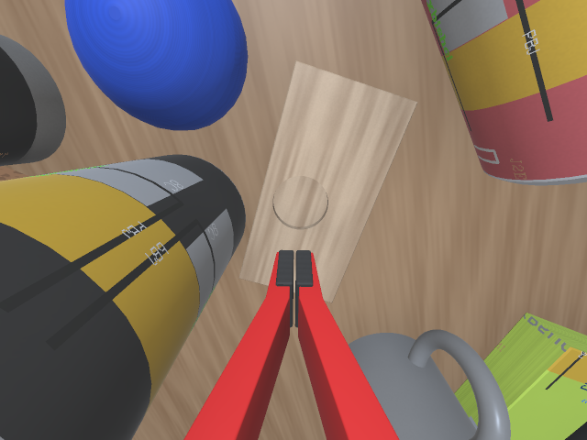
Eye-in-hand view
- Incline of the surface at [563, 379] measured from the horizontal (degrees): 0
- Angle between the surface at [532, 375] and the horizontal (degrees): 89
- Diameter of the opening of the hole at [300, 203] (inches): 1.2
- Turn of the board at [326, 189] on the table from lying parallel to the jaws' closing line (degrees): 74
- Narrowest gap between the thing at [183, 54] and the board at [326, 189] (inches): 0.8
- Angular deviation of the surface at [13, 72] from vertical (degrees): 0
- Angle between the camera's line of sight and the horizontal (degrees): 71
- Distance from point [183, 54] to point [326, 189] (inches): 3.2
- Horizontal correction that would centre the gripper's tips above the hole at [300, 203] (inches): 0.9
